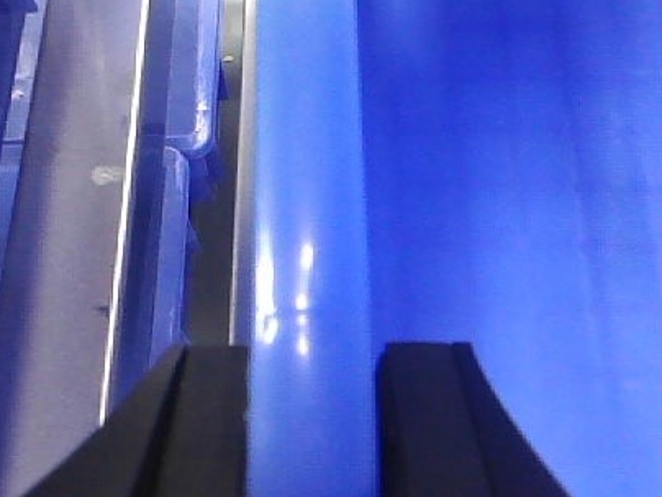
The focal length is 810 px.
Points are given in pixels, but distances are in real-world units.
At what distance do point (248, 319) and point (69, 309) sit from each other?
6.51 inches

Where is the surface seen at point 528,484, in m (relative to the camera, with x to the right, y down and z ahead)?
(0.019, 0.023, 0.084)

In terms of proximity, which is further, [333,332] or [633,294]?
[633,294]

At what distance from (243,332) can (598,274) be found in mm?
204

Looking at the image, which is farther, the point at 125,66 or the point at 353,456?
the point at 125,66

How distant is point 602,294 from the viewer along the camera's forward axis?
27.4 centimetres

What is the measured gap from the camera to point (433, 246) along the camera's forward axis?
0.908ft

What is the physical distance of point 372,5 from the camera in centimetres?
30.2

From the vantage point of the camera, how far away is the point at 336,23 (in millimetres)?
120

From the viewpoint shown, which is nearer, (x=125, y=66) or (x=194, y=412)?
(x=194, y=412)

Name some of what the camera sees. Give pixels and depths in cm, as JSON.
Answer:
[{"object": "grey metal rail", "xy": [77, 136], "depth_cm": 26.6}]

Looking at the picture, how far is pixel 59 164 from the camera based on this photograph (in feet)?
0.860

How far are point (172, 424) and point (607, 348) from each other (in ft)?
0.669

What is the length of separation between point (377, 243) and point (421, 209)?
0.065 feet

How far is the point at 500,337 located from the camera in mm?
267

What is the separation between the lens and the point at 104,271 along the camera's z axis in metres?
0.252

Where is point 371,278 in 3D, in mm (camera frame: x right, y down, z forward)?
(13, 10, 273)

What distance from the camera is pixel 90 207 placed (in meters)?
0.259
